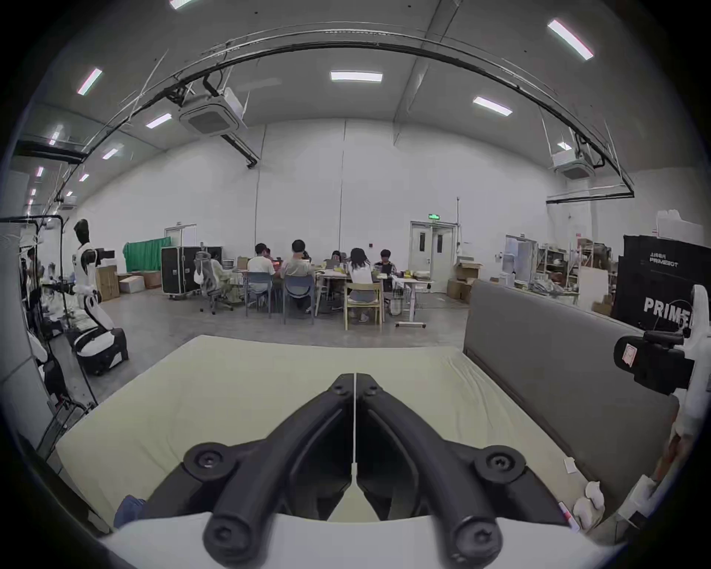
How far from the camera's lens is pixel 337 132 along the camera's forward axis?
532.1cm

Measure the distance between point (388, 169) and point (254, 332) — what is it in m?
5.545

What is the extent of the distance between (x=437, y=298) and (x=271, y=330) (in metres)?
4.386

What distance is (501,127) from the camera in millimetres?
4344

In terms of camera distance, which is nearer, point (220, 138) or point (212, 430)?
point (212, 430)

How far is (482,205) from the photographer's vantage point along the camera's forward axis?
19.305 feet

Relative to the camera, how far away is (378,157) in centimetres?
551.8

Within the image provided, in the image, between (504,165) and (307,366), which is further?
(504,165)

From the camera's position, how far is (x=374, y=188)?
5.661m

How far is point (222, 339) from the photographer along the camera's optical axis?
4.420ft

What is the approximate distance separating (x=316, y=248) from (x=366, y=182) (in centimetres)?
241.2

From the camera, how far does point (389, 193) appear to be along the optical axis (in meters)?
5.707

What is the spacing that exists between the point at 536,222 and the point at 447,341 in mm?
7545

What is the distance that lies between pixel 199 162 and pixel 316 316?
22.699ft

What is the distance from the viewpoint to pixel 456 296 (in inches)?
216.63

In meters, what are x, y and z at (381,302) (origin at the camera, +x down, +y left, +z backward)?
(0.256, -0.398, -3.144)

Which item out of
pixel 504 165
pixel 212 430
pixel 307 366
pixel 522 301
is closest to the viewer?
pixel 212 430

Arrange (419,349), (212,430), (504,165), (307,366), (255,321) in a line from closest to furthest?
(212,430)
(307,366)
(419,349)
(255,321)
(504,165)

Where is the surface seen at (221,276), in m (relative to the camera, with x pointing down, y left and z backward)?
(-0.174, 2.496, -3.402)

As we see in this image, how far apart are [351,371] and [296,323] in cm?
229.7

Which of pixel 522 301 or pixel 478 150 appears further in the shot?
pixel 478 150

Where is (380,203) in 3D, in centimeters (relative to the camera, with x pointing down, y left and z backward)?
(-237.1, -70.6, -573.5)

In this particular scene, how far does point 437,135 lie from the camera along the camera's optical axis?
5428mm
